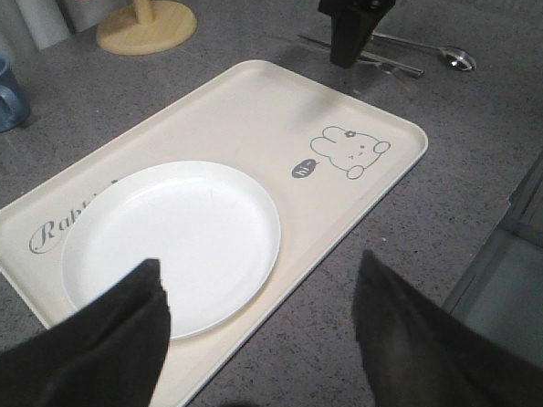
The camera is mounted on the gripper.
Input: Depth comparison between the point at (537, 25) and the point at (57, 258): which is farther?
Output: point at (537, 25)
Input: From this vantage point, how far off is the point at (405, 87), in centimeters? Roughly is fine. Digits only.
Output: 52
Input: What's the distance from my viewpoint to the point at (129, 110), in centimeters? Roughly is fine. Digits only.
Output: 55
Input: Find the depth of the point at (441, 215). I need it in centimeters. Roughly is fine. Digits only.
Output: 39
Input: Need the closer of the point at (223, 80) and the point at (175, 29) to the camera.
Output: point at (223, 80)
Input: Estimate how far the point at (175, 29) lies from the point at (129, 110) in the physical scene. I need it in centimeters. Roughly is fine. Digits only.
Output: 19
